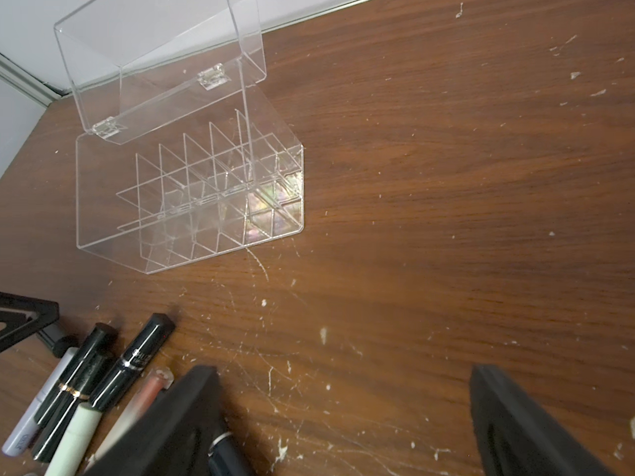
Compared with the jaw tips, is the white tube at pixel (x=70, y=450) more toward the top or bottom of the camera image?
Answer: bottom
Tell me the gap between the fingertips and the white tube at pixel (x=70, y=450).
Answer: ~29.0 cm
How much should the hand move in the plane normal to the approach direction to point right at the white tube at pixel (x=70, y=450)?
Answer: left 20.1 cm; down 19.3 cm
